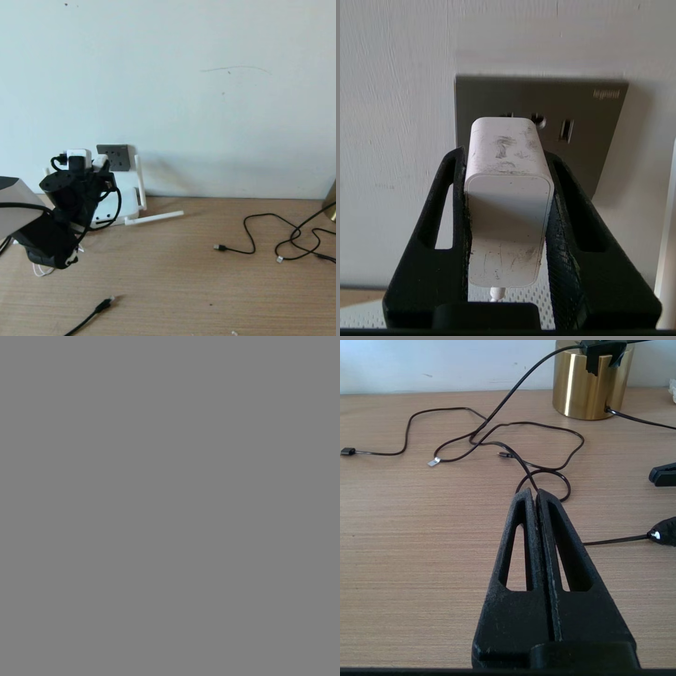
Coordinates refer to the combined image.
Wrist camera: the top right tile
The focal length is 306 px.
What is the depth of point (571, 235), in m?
0.083
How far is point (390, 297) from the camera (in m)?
0.067
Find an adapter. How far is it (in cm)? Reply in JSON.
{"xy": [507, 195], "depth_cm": 9.8}
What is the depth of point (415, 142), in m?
0.186
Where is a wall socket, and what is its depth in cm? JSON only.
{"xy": [579, 117], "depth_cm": 16.3}
